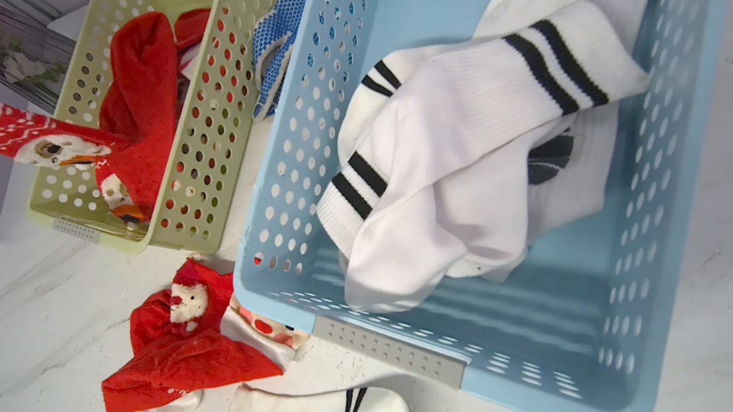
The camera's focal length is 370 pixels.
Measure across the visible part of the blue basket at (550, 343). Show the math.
Actual span ≈ 21.1 cm
Opposite edges: (280, 101), (695, 179)
Span in the image = √((695 - 280)² + (179 - 101)²) = 422 px
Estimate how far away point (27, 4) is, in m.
0.642
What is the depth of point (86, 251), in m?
0.464
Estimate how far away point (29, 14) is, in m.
0.649
